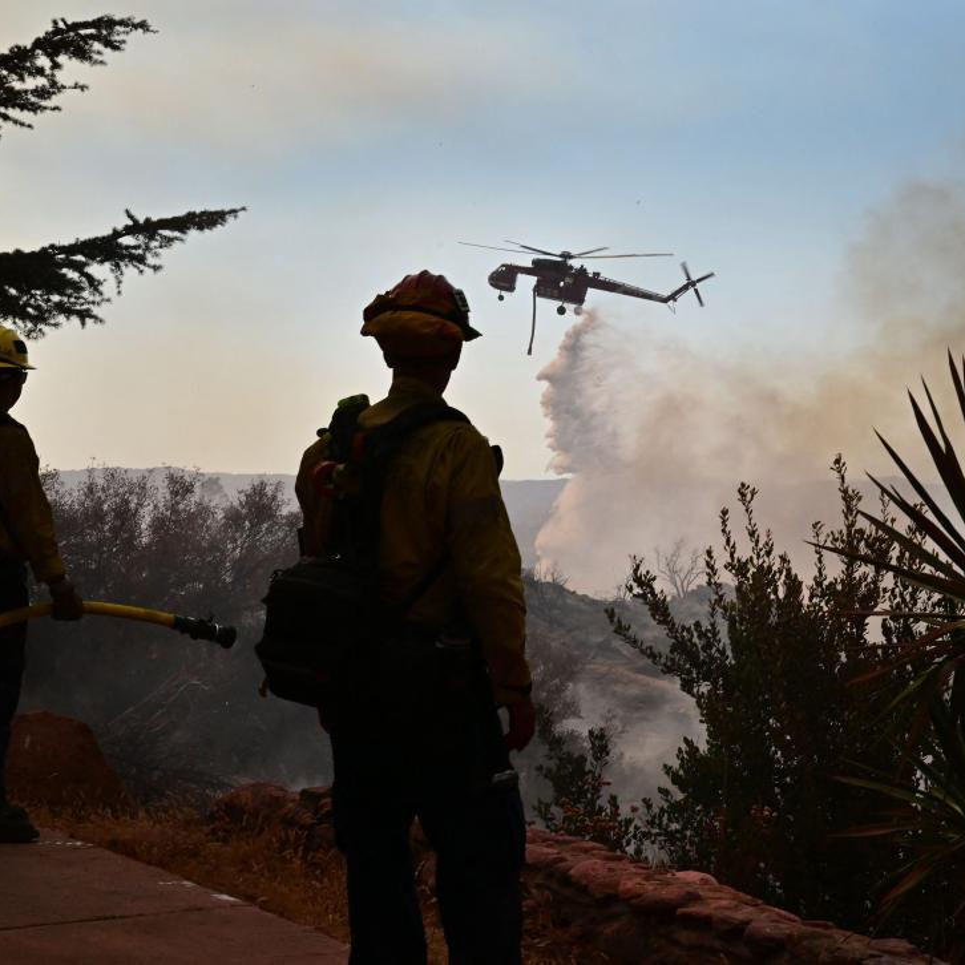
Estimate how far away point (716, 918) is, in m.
5.395
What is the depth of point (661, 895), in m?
5.684
